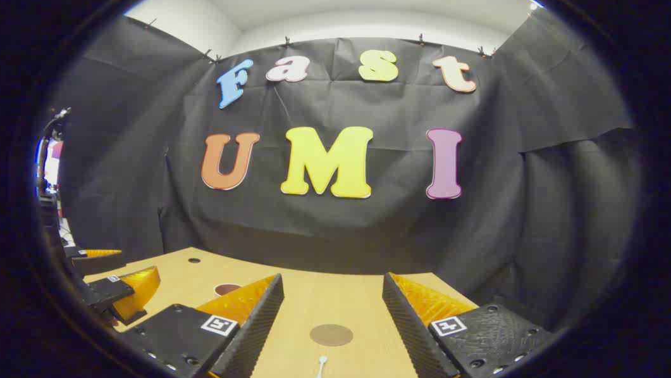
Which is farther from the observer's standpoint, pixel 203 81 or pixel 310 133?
pixel 203 81

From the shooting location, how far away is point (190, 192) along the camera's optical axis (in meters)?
0.871

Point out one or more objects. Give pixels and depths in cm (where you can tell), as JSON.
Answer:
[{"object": "toothbrush", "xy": [319, 377]}, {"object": "coaster", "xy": [332, 334], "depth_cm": 35.7}]

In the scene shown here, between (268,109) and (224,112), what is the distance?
296 mm

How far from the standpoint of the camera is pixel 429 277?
691 mm

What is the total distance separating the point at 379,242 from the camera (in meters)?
0.748

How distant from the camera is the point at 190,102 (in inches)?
36.80

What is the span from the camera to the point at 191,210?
0.856m

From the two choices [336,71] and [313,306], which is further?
[336,71]

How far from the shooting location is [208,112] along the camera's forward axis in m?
0.922

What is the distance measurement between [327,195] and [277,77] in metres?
0.764

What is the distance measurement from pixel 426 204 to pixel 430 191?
0.057m

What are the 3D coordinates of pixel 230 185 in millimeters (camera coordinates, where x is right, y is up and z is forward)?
(-490, 15, 858)

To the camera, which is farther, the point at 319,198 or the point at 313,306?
the point at 319,198

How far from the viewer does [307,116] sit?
84.7 centimetres

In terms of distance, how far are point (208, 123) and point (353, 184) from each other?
0.891 m

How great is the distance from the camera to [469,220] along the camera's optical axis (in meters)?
0.674

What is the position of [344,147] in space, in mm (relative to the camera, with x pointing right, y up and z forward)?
(36, 187, 801)
